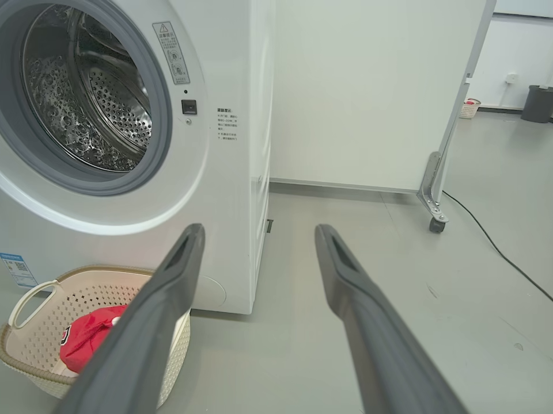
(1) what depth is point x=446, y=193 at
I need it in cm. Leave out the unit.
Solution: 132.8
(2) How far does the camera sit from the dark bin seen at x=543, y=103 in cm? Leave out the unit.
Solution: 305.6
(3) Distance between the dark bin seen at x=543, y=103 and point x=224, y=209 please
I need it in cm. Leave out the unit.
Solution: 393.4
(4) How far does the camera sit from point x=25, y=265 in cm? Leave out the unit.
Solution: 57.2
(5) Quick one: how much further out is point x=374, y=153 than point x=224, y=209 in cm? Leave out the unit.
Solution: 61.1
